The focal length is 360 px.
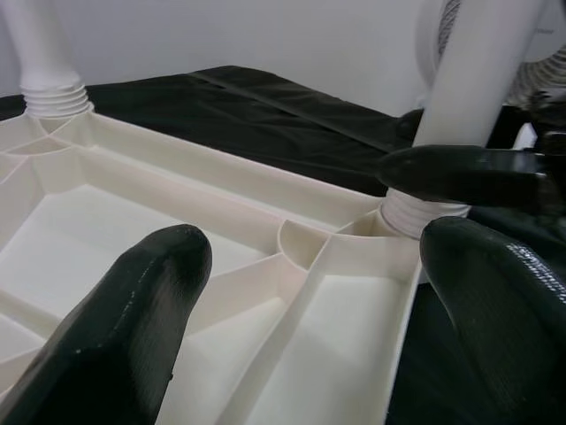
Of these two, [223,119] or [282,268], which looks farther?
[223,119]

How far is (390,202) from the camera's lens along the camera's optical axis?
0.23 m

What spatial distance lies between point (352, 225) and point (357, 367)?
0.10 meters

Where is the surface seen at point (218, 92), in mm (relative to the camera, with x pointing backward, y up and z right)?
(-479, 160, -89)

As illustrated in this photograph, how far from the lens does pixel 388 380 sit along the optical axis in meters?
0.15

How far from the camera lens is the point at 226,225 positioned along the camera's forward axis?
25.4 centimetres

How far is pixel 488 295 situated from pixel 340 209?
6.93 inches

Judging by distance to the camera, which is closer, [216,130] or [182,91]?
[216,130]

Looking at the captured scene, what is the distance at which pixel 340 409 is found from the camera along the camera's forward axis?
152mm

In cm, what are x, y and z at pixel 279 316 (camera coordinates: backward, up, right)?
(-19.7, -5.9, -0.3)

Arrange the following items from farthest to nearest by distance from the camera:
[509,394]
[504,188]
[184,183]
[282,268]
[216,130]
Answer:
[216,130] > [184,183] > [282,268] > [504,188] > [509,394]

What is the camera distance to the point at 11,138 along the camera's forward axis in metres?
0.27

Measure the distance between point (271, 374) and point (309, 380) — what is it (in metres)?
0.02

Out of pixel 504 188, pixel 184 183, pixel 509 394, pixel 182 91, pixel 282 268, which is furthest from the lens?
pixel 182 91

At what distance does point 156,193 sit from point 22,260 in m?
0.10

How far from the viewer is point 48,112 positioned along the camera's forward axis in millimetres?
289

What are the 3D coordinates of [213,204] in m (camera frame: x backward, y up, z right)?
(-0.257, 0.005, -0.052)

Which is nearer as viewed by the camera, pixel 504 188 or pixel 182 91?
pixel 504 188

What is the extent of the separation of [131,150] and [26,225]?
0.10 m

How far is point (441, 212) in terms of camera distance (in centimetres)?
20.8

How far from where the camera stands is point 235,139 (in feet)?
1.19

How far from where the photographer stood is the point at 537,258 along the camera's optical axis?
0.229ft

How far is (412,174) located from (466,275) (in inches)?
4.37
